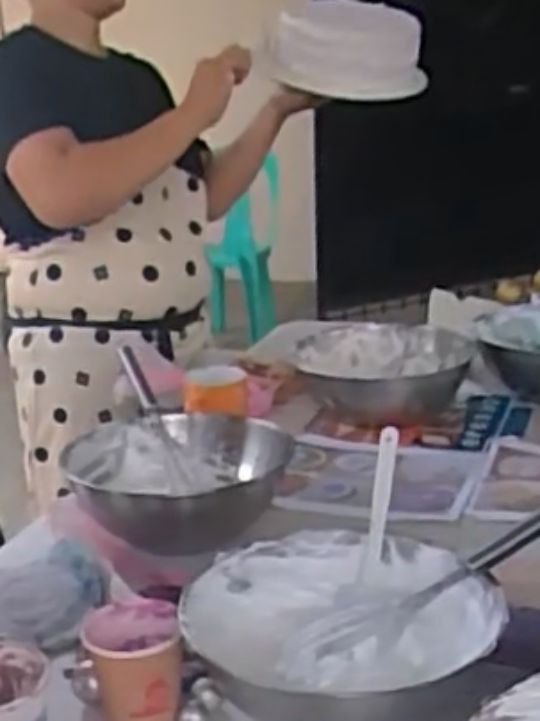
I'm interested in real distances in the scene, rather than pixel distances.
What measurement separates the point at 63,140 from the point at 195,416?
425mm

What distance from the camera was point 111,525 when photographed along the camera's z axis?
3.292 ft

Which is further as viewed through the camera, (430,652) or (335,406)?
(335,406)

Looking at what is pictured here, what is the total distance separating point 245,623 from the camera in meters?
0.835

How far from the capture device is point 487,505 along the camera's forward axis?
1.103m

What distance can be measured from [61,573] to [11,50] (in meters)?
0.866

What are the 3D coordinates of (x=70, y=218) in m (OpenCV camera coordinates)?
(-0.272, -0.191, 1.433)

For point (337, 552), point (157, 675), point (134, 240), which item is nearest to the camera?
point (157, 675)

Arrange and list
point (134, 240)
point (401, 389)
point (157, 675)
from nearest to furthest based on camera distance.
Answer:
point (157, 675), point (401, 389), point (134, 240)

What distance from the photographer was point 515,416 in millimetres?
1367

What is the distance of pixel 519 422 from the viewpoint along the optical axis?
1369 millimetres

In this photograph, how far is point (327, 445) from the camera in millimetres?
1290

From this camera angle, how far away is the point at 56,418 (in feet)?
5.110

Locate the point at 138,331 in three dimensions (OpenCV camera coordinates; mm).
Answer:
(-195, -43, 1547)

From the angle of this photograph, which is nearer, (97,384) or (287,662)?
(287,662)

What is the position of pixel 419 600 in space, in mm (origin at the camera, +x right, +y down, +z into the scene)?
(115, 183, 799)

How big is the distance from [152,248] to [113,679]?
0.870 meters

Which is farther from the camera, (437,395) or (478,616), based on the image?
(437,395)

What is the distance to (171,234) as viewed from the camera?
5.140 ft

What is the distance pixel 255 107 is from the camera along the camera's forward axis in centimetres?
151.6

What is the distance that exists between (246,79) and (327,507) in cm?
63.1

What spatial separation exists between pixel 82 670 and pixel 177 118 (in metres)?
0.791

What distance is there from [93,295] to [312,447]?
1.442ft
